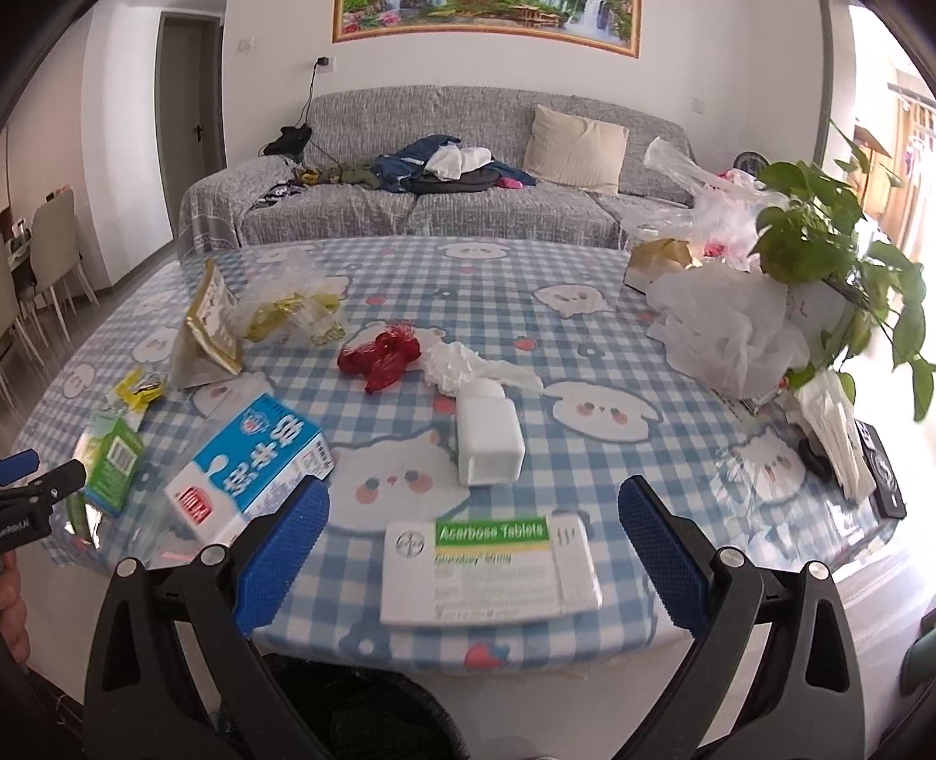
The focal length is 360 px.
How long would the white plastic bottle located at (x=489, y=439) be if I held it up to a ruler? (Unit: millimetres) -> 74 mm.
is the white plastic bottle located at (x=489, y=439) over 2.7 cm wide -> Yes.
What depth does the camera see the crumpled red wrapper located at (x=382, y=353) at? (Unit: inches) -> 12 in.
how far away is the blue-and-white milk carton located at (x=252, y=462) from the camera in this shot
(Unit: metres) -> 0.19 m.
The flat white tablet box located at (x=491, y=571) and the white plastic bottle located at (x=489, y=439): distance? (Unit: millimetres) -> 79 mm.
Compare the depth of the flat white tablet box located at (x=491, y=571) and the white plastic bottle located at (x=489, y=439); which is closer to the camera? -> The flat white tablet box.
